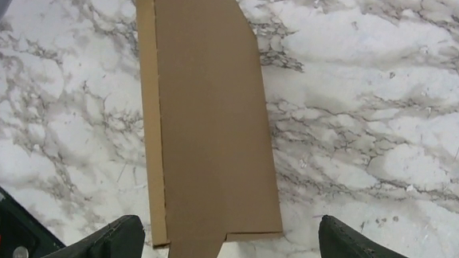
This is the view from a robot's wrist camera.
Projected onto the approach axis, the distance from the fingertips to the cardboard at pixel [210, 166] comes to 3.4 in.
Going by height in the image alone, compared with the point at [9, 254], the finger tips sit higher.
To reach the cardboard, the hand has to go left.
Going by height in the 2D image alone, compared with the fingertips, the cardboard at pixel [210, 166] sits higher.
